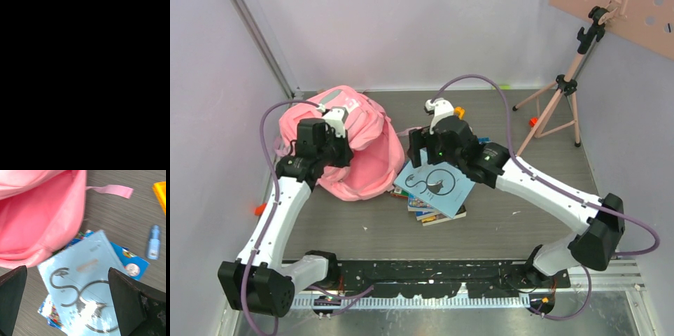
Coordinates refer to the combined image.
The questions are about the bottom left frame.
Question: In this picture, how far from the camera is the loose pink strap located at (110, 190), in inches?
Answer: approx. 16.5 in

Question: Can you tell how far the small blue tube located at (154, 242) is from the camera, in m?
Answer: approx. 0.368 m

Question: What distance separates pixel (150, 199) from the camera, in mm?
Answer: approx. 402 mm

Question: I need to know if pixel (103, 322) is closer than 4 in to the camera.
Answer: no

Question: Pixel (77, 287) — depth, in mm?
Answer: approx. 279 mm

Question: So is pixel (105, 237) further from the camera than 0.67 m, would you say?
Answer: no

